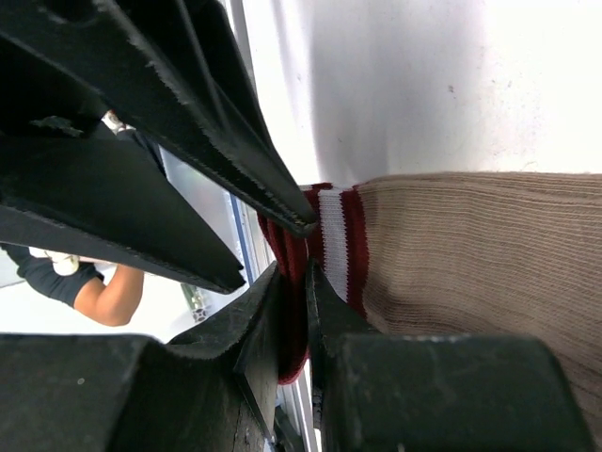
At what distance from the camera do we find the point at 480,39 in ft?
0.273

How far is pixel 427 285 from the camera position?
11.5 cm

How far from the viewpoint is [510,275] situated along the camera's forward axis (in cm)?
9.1

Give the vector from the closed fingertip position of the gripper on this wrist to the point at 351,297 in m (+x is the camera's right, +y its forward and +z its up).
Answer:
(0.022, -0.003, -0.010)

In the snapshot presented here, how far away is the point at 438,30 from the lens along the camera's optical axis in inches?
3.64

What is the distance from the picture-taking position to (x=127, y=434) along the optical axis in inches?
1.29

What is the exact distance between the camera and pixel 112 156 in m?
0.118

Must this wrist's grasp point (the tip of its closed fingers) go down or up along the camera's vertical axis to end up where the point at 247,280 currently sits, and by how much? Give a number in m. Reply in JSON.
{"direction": "down", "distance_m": 0.030}

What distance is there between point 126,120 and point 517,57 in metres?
0.084

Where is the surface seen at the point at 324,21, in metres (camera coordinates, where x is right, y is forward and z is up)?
(0.006, 0.135, 0.074)

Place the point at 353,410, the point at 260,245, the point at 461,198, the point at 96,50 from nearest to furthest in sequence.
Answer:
the point at 353,410 < the point at 96,50 < the point at 461,198 < the point at 260,245

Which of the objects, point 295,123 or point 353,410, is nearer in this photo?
point 353,410

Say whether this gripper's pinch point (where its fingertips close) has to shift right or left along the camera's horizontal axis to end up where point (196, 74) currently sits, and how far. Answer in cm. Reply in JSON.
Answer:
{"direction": "left", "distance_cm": 2.3}

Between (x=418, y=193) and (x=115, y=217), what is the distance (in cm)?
8.7

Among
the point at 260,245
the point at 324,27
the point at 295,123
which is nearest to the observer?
the point at 324,27

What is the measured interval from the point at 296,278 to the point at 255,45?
0.434 ft

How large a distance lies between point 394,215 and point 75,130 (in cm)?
10.5

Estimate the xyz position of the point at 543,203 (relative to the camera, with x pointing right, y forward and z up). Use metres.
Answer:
(0.051, 0.080, 0.004)

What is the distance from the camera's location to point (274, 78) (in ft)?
0.610

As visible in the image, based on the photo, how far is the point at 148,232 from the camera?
10.8cm

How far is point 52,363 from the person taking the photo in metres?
0.033

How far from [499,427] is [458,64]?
8.5 centimetres

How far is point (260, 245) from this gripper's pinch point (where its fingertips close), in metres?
0.134

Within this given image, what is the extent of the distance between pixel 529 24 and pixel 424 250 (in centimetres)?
6.3

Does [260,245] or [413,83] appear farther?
[260,245]

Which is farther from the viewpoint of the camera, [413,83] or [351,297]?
[351,297]

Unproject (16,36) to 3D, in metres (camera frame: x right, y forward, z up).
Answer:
(-0.050, 0.063, 0.032)
